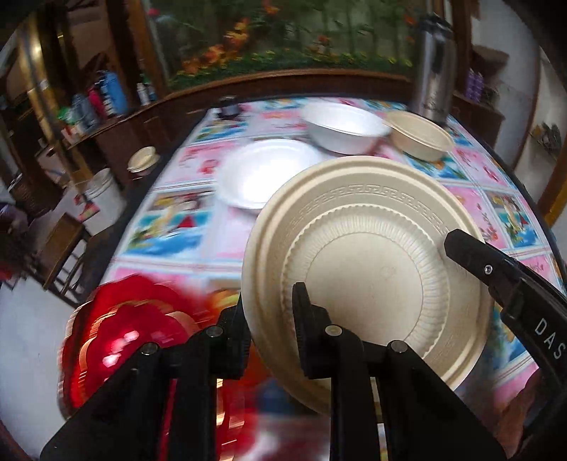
Operator: The round white plate @ (262,174) and the beige embossed plate @ (365,270): which one is nearer to the camera?
Robot: the beige embossed plate
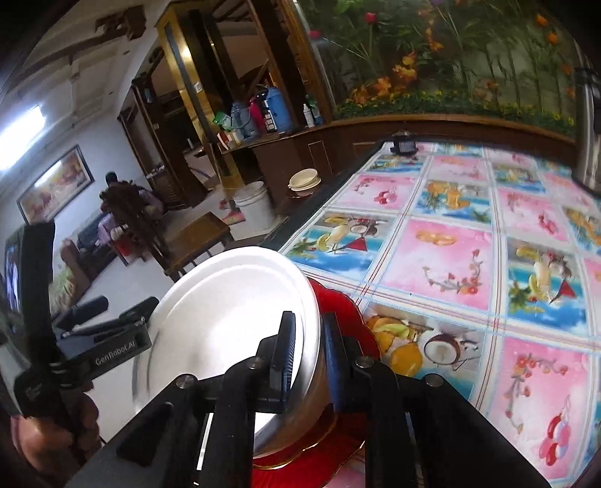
Operator: The surface at (320,81) and the surface at (204,80): which one is nearer to the camera?
Robot: the surface at (320,81)
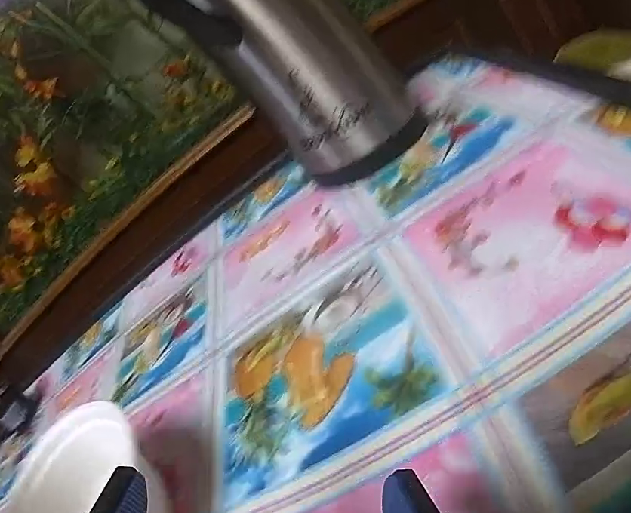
Operator: The tall brushed-steel vacuum flask @ (286,38) and the surface at (187,64): which one is nearer to the camera?
Robot: the tall brushed-steel vacuum flask @ (286,38)
